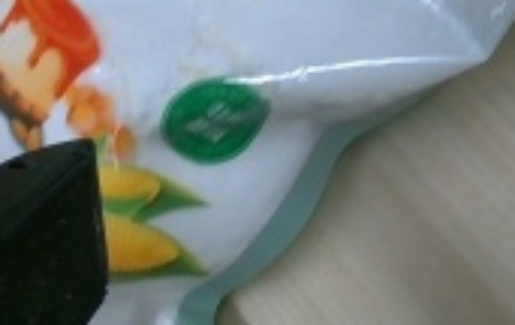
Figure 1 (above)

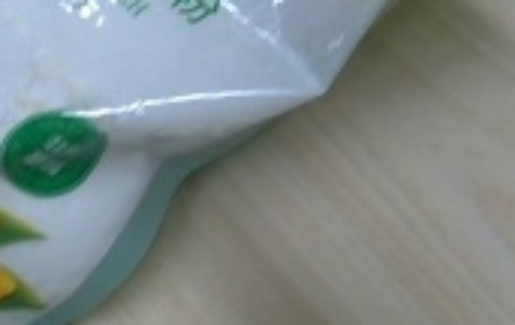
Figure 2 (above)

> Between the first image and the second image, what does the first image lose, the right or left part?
right
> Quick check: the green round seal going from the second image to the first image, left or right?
right
